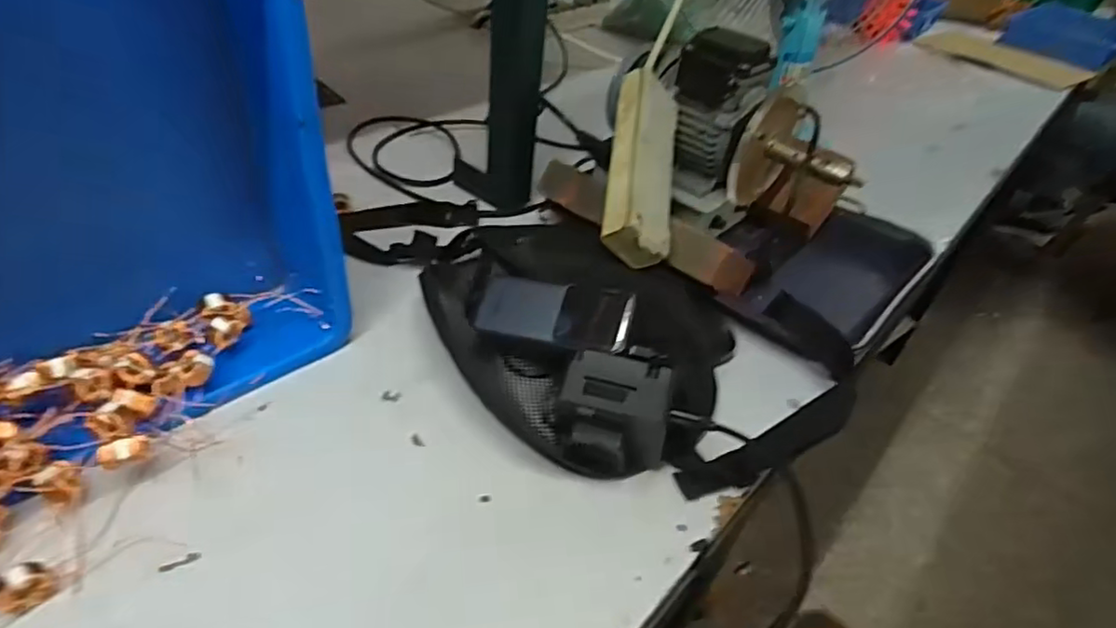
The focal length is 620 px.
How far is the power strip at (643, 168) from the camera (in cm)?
57.0
